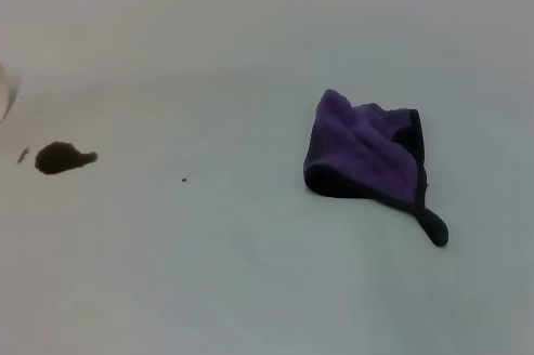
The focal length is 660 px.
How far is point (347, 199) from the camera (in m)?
0.607
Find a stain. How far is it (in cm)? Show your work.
Pixel: (57, 158)
Edges: (36, 158), (96, 158)
Size in the image = 96 − 36 = 60 px
Physical size ≈ 5.7 cm
Depth = focal length × physical size / size in the image = 660 × 5.7 / 60 = 62.7 cm
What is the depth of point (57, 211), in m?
0.598
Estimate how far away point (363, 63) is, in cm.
71.6
